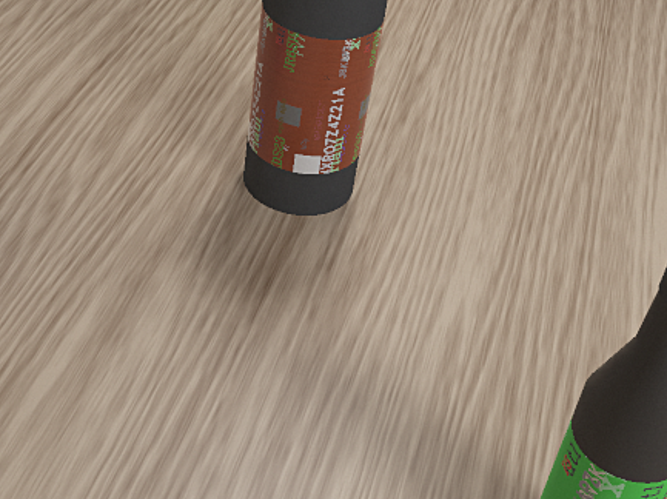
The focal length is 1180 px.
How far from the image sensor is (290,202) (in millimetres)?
895

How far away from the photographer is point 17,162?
2.970 ft

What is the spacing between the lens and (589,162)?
1.01 metres

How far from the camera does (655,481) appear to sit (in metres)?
0.59

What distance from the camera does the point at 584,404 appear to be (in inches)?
23.39

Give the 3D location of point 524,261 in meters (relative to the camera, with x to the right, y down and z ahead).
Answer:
(0.145, 0.009, 0.897)

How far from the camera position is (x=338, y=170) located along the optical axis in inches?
34.84

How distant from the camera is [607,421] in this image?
580 mm

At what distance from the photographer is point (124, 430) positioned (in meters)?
0.72

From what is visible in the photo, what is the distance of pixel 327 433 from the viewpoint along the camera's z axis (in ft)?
2.42
